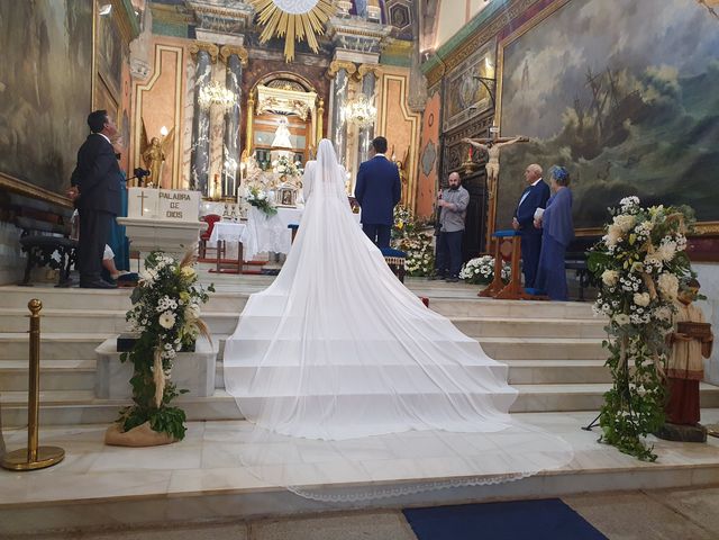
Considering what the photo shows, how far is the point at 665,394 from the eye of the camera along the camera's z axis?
3777 millimetres

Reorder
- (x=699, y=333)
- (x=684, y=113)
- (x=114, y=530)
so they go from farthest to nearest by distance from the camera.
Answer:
(x=684, y=113) > (x=699, y=333) > (x=114, y=530)

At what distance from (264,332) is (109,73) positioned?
23.9 feet

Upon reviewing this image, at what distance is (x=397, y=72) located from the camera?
1388cm

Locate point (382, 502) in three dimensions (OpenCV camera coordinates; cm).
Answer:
(13, 130, 295)

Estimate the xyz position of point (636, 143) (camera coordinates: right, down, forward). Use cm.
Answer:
(350, -160, 666)

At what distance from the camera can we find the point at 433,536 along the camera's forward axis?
267 cm

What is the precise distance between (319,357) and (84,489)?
176 centimetres

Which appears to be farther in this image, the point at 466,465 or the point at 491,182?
the point at 491,182

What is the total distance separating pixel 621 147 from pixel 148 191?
5.84 meters

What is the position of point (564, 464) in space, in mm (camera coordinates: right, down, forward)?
(1283, 1212, 3293)

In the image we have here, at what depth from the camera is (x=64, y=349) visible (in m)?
4.17

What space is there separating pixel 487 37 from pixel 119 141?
761 cm

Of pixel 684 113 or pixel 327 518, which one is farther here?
pixel 684 113

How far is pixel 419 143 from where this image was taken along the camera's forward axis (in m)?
13.9

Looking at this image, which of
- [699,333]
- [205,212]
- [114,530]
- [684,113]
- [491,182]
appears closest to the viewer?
[114,530]

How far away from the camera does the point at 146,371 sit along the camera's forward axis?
3363 millimetres

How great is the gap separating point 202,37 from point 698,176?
35.7 feet

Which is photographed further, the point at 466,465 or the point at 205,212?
the point at 205,212

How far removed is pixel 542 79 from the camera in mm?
8648

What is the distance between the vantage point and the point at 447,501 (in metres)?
3.04

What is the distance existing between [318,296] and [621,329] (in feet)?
7.47

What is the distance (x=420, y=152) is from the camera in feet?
45.1
